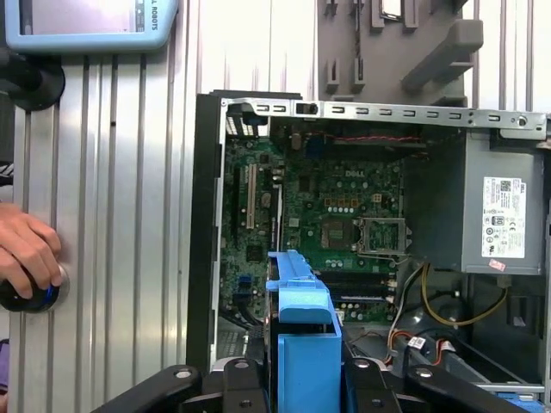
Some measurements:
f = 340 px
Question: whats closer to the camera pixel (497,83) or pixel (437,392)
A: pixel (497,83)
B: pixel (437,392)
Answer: B

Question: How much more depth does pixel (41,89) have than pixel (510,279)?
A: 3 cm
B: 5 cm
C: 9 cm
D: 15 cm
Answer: C

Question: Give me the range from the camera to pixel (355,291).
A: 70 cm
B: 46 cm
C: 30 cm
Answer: B

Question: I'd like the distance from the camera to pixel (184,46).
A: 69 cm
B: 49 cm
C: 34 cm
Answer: B

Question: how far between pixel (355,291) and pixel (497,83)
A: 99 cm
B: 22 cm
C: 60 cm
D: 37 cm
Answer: D

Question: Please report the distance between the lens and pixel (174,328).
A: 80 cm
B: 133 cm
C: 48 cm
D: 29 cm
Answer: C

